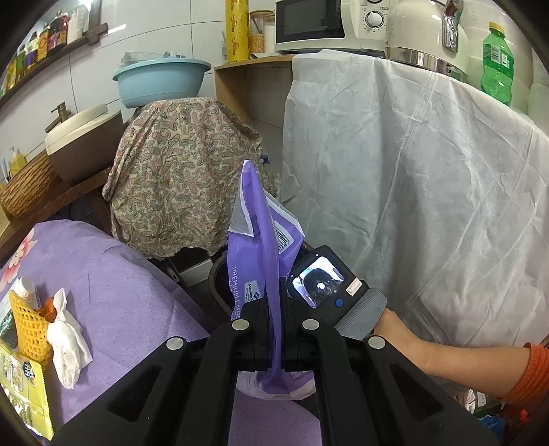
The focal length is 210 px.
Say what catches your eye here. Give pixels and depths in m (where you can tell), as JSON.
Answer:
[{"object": "yellow mesh holder", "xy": [29, 326]}, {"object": "purple cloth", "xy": [120, 295], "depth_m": 0.157}, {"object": "white-draped counter", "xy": [412, 192], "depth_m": 0.278}, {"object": "dark bin", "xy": [220, 285], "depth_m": 0.390}, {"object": "purple plastic wrapper", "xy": [264, 247]}, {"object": "yellow box", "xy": [21, 395]}]

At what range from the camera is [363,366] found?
6.0 cm

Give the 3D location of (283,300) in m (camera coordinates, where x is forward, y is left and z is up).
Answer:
(0.096, -0.004, -0.033)

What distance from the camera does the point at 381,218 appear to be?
375mm

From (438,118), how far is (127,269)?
1.443 ft

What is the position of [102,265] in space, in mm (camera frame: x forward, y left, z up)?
(174, 193, -38)

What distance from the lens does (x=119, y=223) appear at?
54.2 cm

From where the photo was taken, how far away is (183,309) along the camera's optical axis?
0.601 ft

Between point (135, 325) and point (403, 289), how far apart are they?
43.3cm

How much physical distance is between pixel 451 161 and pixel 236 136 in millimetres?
603

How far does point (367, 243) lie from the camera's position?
1.393 feet

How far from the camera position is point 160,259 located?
666 millimetres

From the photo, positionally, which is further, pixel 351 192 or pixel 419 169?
pixel 351 192

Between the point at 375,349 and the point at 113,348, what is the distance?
19.7 centimetres

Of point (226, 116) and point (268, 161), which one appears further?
point (268, 161)

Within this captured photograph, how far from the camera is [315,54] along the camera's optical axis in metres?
0.343

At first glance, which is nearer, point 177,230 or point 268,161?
point 177,230

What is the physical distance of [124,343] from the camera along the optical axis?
127 mm
